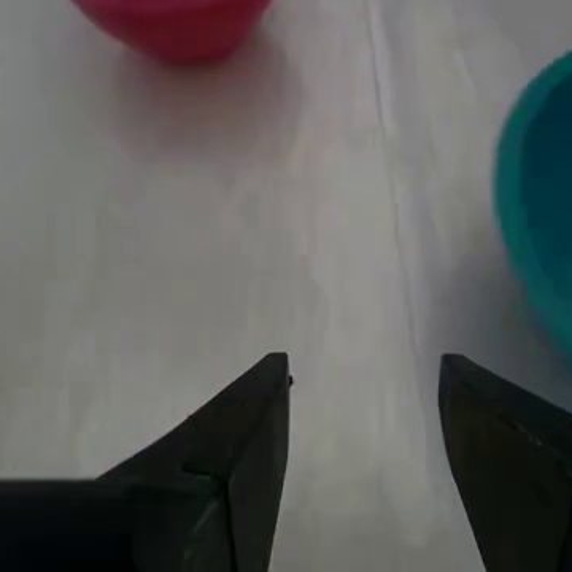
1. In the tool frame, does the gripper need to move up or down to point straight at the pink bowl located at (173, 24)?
up
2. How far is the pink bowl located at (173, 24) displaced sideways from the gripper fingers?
8.0 cm to the left
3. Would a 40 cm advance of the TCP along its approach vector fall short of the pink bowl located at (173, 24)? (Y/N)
N
